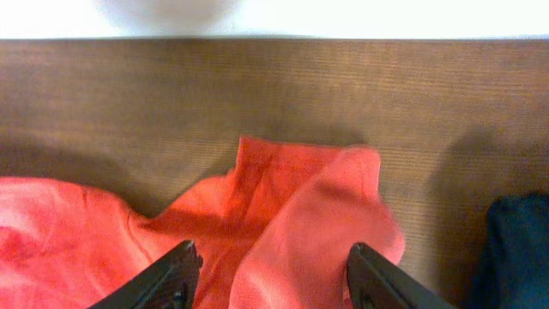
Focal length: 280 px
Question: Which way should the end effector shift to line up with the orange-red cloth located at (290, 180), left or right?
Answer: right

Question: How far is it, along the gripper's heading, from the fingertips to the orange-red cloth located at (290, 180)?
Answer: 3.9 inches

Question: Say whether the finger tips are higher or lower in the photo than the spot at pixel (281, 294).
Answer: higher

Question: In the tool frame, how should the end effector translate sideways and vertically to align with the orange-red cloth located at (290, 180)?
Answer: 0.5 inches to the right and 1.1 inches down

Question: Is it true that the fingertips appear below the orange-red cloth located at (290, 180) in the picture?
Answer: yes

